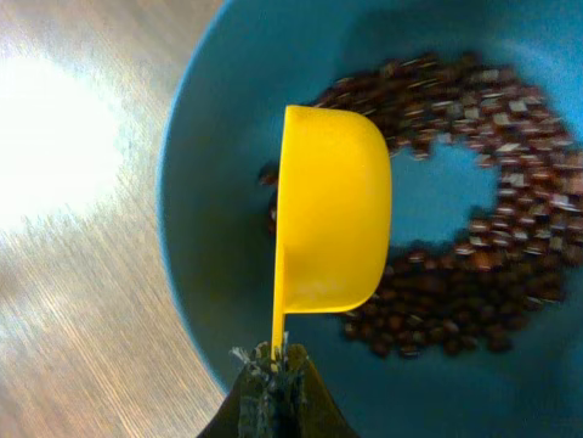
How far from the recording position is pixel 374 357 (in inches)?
6.18

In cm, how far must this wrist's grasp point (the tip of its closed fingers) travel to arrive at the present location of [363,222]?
4.1

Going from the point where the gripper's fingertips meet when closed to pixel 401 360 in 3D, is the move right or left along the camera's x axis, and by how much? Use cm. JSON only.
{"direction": "right", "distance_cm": 4.6}

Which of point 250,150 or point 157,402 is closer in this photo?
point 250,150

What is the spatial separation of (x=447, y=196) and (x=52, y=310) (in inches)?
10.62

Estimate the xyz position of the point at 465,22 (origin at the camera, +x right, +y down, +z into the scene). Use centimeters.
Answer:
(6.3, -7.1, 14.3)

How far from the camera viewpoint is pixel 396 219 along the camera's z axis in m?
0.162

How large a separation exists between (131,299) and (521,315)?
218 millimetres

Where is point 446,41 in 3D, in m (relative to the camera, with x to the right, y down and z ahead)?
(0.059, -0.067, 0.150)

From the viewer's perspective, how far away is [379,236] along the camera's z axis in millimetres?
106

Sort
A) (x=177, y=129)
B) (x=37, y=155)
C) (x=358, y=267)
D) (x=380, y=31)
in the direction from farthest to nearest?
(x=37, y=155) > (x=380, y=31) > (x=177, y=129) > (x=358, y=267)

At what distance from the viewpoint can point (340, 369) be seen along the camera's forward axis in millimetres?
148

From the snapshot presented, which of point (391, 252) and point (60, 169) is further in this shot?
point (60, 169)

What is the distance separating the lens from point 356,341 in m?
0.161

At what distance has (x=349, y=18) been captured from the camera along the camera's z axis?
0.139 meters

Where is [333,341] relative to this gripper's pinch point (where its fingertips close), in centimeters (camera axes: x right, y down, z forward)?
(1.9, 1.4, 6.2)

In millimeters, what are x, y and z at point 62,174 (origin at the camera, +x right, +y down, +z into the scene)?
(-157, -31, 267)

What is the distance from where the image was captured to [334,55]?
0.498 ft

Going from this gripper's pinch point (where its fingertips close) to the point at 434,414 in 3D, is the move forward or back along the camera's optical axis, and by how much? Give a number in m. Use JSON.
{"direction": "forward", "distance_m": 0.043}

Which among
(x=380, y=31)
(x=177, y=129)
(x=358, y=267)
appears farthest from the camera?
(x=380, y=31)

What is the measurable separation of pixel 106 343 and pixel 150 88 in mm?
170

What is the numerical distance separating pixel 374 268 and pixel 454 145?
7.5 centimetres

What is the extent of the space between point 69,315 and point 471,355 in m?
0.253

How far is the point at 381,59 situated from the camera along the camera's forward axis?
0.515 feet

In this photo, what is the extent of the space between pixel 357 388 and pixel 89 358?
0.682ft

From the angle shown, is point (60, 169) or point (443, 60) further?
point (60, 169)

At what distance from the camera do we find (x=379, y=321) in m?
0.163
